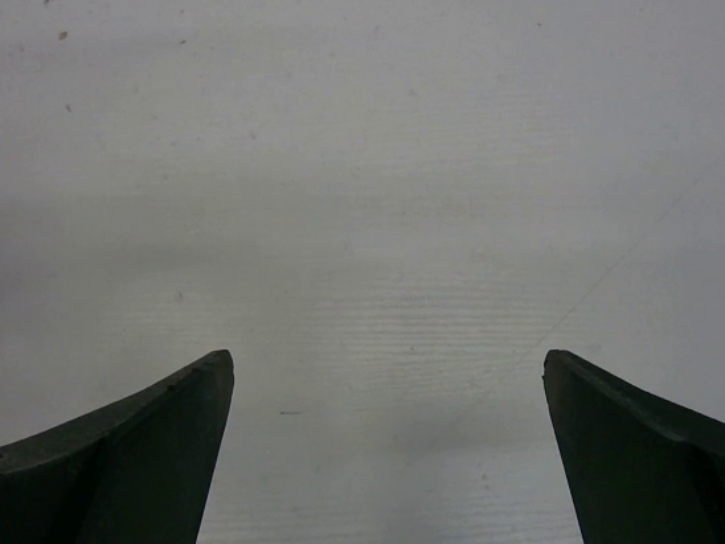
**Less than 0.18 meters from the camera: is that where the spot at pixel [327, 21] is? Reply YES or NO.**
NO

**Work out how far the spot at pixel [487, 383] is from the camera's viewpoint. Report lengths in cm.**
24.1

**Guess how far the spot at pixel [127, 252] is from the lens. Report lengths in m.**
0.275

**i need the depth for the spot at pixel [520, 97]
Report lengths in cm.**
27.5

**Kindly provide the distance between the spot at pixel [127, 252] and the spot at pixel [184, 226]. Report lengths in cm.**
3.2

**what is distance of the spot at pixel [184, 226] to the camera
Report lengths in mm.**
275

